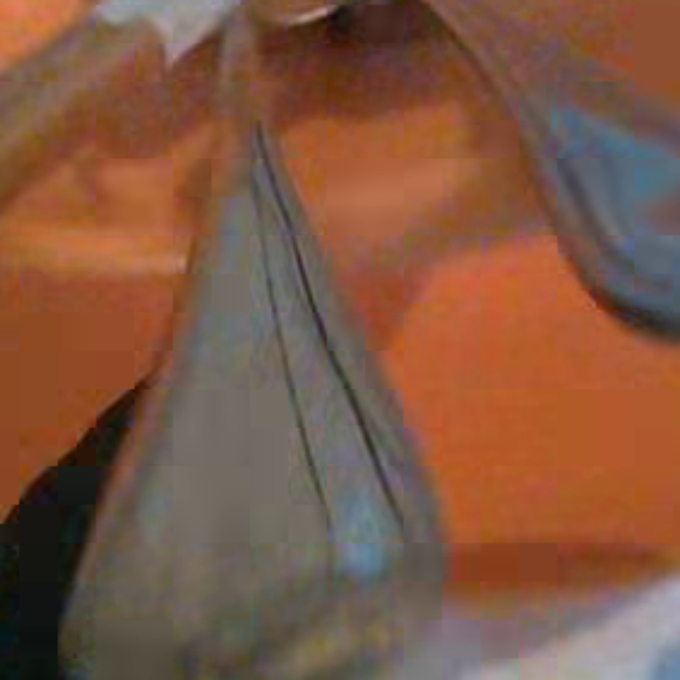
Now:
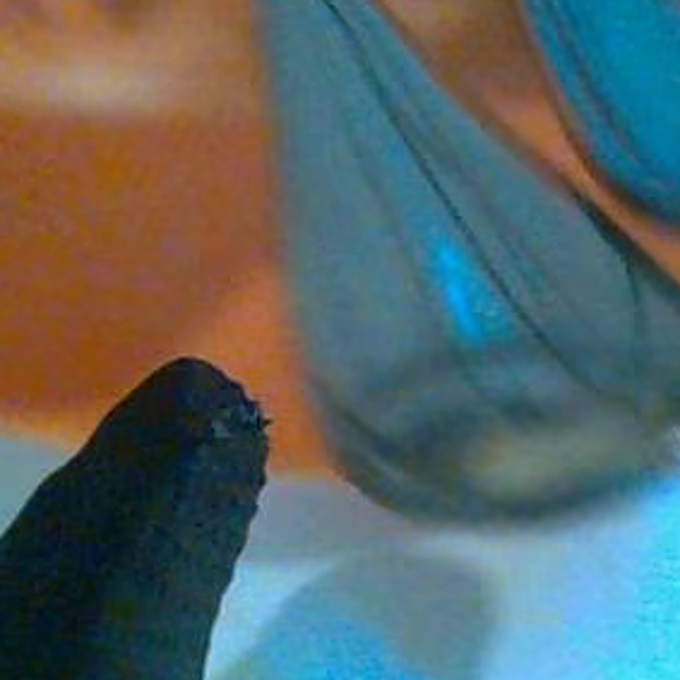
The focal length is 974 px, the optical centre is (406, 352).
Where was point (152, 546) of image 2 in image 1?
on the gripper
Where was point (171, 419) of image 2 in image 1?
on the gripper
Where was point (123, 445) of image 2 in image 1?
on the gripper
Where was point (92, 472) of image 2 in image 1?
on the gripper
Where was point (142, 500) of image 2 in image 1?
on the gripper
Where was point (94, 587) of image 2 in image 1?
on the gripper
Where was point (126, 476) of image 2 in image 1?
on the gripper
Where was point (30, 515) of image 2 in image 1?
on the gripper
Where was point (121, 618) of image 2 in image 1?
on the gripper
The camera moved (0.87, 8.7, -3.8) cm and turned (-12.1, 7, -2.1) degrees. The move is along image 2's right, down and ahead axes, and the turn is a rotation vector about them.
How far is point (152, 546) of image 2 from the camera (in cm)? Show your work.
Match in image 1: it moves with the camera, so can't triangulate
Depth by eye ≈ 7.6 cm
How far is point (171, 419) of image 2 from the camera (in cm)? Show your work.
Match in image 1: it moves with the camera, so can't triangulate
Depth by eye ≈ 8.7 cm
